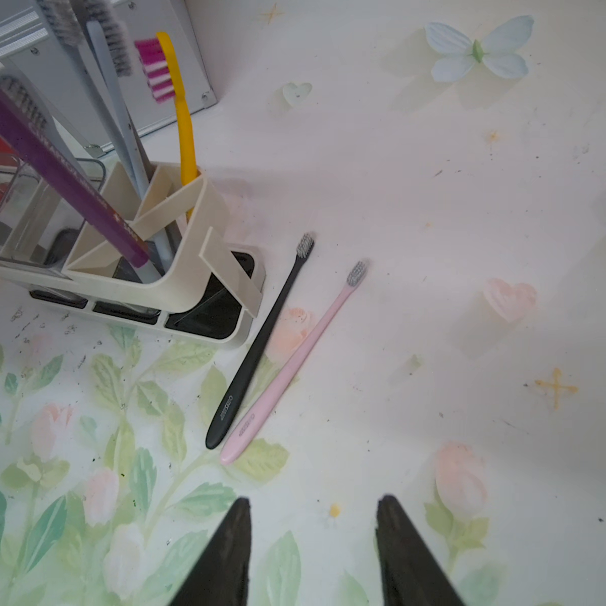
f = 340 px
Query: how far till the fingertips are even with the black toothbrush seen at (257, 352)
Result: 7.0 inches
Query: up/down in my cam frame to face the toothbrush holder seen at (204, 210)
Result: up
Query: Question for the scene: gripper goes 10 inches ahead in its facing direction — is the toothbrush holder seen at (204, 210) still beyond it?
Result: nope
Query: Please check if the fingers are aligned to the black toothbrush seen at (257, 352) within 1.6 inches.
Result: nope
Query: Sideways move to line up with the toothbrush holder seen at (204, 210), please.
Result: left 2.7 inches
